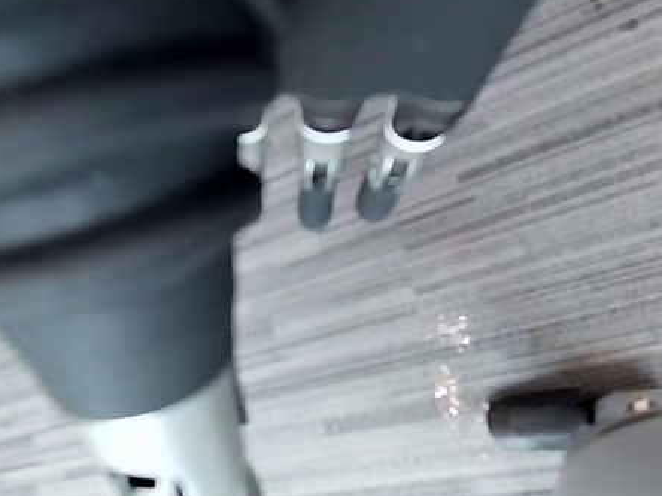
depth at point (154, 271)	8.6 centimetres
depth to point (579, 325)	57.1 centimetres
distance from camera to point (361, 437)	60.5 centimetres
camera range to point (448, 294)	62.4 centimetres
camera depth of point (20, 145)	8.8 centimetres
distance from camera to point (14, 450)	79.4 centimetres
